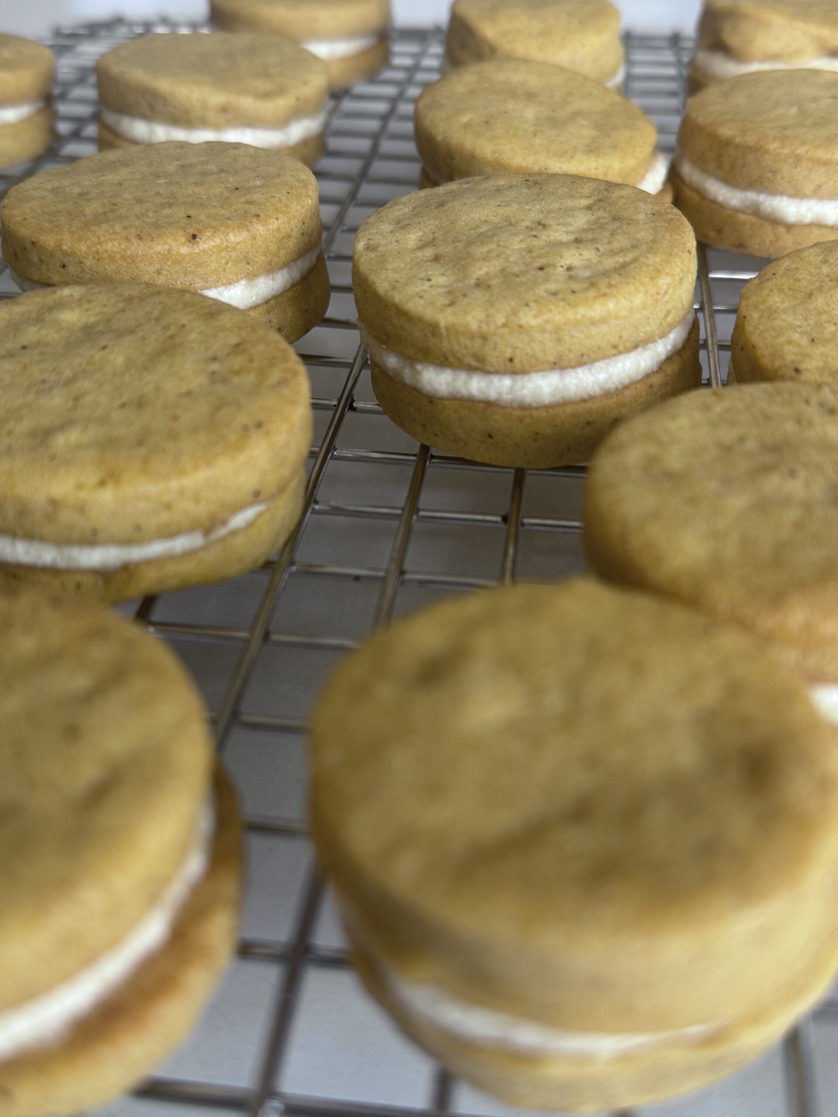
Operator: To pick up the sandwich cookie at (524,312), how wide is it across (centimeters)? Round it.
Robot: 5 cm
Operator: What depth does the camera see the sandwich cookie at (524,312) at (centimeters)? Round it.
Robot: 24 cm
